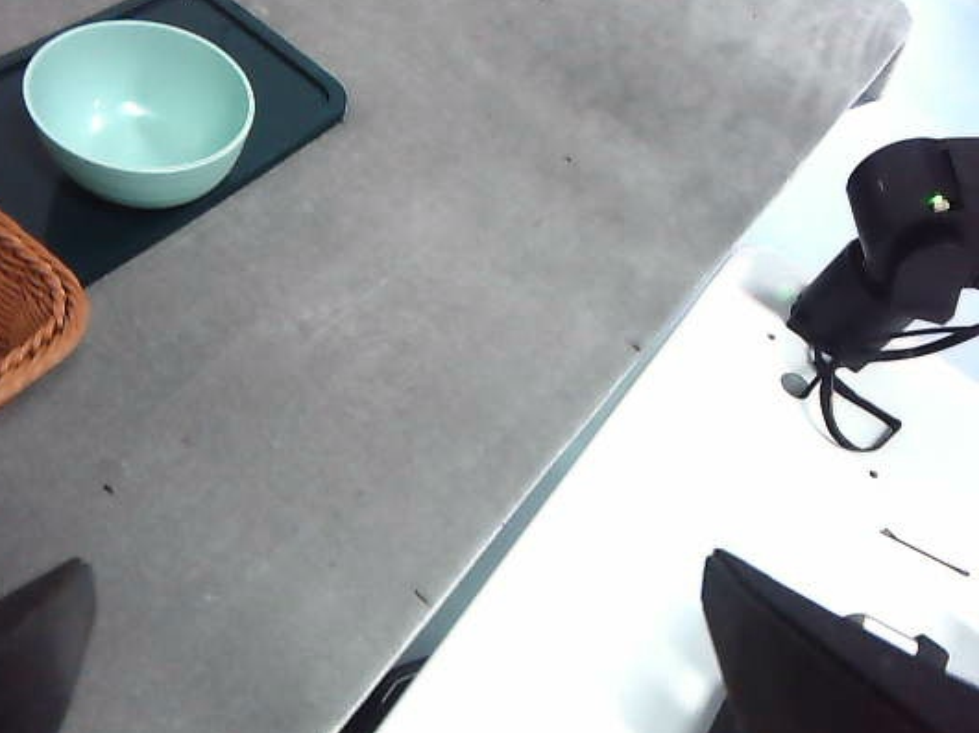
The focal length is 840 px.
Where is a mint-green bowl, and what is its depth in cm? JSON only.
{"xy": [139, 106], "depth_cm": 52.3}
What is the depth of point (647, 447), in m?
0.483
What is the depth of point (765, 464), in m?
0.495
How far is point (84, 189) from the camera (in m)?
0.489
